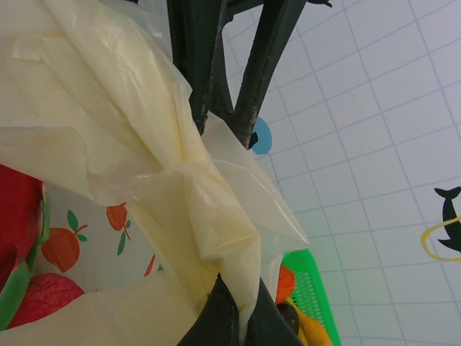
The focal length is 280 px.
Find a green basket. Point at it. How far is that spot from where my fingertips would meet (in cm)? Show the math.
Where the fingertips would meet: at (239, 276), depth ≈ 9.5 cm
Green basket: at (310, 295), depth ≈ 51.0 cm
Forward = object depth - fingertip depth = 51.0 - 9.5 = 41.5 cm
Right of the fingertips ≈ 13.8 cm
Down from the fingertips ≈ 18.8 cm
Distance = √(forward² + right² + down²) = √(41.5² + 13.8² + 18.8²) = 47.6 cm
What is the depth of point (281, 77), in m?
0.600
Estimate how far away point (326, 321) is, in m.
0.500
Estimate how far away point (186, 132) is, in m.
0.086
